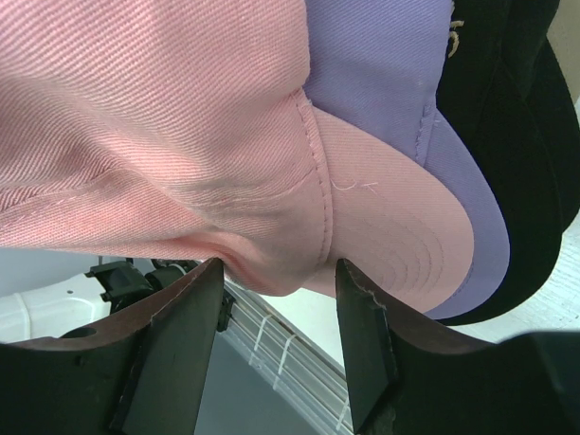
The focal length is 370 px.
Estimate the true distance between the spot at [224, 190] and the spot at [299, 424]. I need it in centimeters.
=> 48.6 cm
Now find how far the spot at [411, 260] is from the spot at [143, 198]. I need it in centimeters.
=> 10.2 cm
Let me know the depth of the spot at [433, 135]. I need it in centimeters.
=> 12.2 cm
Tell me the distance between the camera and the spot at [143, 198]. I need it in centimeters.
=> 11.5 cm
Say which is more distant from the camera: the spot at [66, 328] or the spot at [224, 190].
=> The spot at [66, 328]
